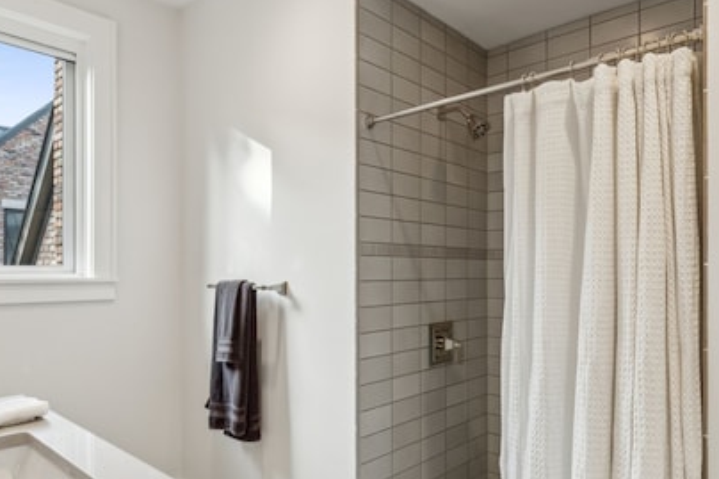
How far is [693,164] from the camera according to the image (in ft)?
3.88

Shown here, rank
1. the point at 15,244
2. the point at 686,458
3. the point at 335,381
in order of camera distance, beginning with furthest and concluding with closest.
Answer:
the point at 15,244, the point at 335,381, the point at 686,458

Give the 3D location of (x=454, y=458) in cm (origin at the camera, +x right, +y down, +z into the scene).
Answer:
(41, 95, 221)

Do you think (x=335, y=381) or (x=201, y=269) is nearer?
(x=335, y=381)

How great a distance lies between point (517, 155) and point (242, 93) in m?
1.28

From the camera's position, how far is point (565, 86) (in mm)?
1383

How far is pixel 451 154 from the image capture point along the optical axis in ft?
7.44

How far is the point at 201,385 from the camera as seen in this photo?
96.5 inches

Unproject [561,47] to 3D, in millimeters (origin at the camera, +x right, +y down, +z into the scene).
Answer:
(869, -824, 2306)

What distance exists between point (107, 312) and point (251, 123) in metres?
1.08

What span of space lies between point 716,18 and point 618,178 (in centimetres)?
37

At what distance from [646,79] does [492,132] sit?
1260 mm

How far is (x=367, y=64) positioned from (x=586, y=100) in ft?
2.58

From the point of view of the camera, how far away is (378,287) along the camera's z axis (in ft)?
6.09

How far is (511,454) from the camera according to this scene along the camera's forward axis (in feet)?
4.54

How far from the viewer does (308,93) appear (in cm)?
197

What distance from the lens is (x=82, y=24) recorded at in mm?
2304

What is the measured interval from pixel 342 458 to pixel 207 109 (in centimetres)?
166

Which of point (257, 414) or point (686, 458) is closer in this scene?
point (686, 458)

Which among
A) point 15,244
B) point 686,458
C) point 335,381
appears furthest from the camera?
point 15,244

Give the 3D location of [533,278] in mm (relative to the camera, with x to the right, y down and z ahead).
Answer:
(467, 108, 1415)

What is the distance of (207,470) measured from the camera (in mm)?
2399

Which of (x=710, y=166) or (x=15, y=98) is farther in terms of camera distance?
(x=15, y=98)
